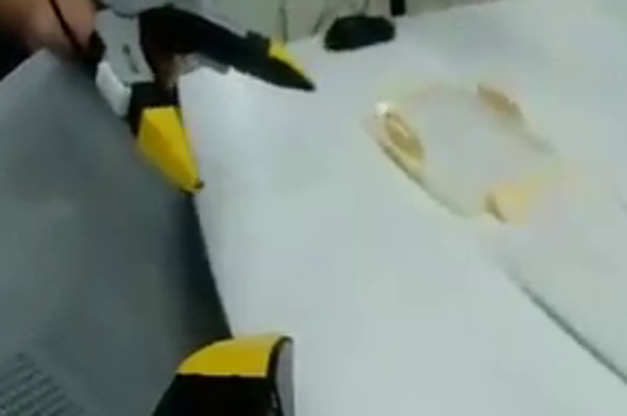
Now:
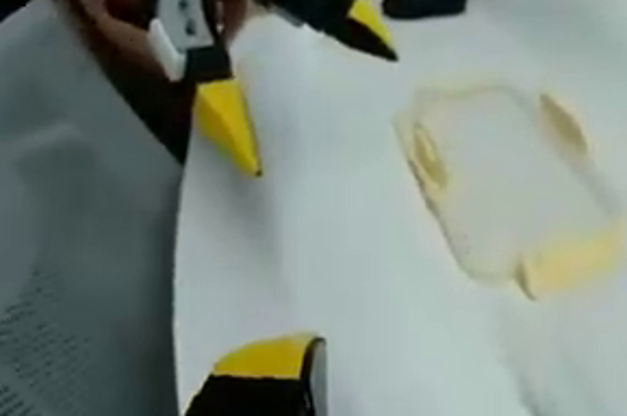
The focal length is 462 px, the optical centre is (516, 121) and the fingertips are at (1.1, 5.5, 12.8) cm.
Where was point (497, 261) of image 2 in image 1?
[472, 201]
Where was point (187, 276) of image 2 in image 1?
[219, 250]
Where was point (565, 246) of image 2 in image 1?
[524, 186]
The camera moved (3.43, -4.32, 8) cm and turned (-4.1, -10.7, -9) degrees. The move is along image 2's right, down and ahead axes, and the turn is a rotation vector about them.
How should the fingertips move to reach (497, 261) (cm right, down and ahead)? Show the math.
Match in image 1: (472, 201)
Lens distortion: small
Corrected for the turn = (472, 201) rotated by (4.1, 10.7, 9) degrees = (549, 166)
Shift in y = 166 - 261 = -95 px
Pixels from centre = 166 - 121 = 45 px
Depth = (focal length * move down - pixels from centre * move ahead) / shift = (462 * (-4.32) - 45 * 8) / (-95) = (-1995.84 - 360) / (-95) = -2355.84 / (-95) = 24.8 cm
Right of the camera ≈ -1.0 cm
Down from the camera ≈ 7.8 cm
From the fingertips = (right, down, depth) - fingertips = (-1.0, 7.8, 24.8) - (1.1, 5.5, 12.8) = (-2.1, 2.3, 12.0) cm
Is that point where the fingertips would close? no
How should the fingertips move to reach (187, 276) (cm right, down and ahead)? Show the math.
Match in image 1: (219, 250)
Lens distortion: too large to triangulate
Depth ≈ 20.2 cm
Right of the camera ≈ -18.6 cm
Down from the camera ≈ 8.8 cm
From the fingertips = (right, down, depth) - fingertips = (-18.6, 8.8, 20.2) - (1.1, 5.5, 12.8) = (-19.7, 3.3, 7.4) cm
Is that point where the fingertips would close? no
